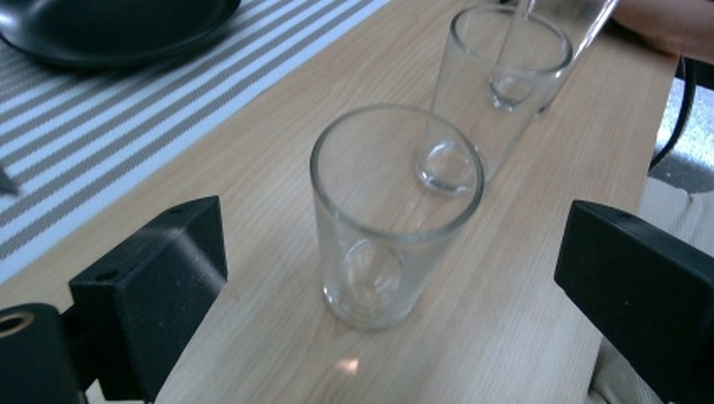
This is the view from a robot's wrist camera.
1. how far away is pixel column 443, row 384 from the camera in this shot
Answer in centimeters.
19.2 cm
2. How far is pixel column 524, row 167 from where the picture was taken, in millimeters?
283 mm
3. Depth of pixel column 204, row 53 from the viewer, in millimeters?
342 mm
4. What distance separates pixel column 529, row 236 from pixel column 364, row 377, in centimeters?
14.4 cm
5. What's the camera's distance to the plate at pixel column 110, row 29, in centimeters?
34.8 cm
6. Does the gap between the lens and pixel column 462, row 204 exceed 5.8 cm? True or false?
true
